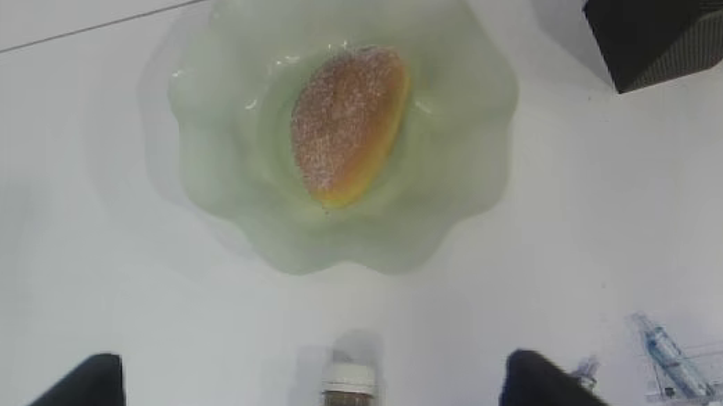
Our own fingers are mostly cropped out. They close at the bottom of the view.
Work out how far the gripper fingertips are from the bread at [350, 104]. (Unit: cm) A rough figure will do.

31 cm

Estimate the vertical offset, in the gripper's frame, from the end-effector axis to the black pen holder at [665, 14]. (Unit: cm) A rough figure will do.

Up 4 cm

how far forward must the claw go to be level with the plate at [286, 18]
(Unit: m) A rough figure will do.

0.38 m

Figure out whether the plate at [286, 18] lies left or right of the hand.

Left

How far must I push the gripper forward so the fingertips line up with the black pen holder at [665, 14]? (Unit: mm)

327 mm

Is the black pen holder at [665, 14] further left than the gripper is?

Nope

